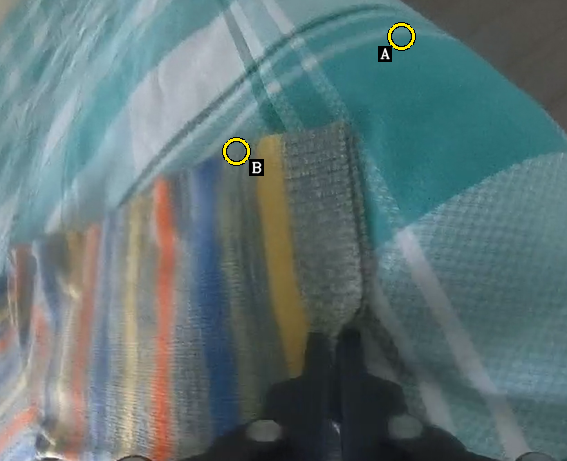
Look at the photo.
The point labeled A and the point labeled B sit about 72 millimetres from each other.
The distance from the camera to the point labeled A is 134 millimetres.
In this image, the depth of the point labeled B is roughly 150 millimetres.
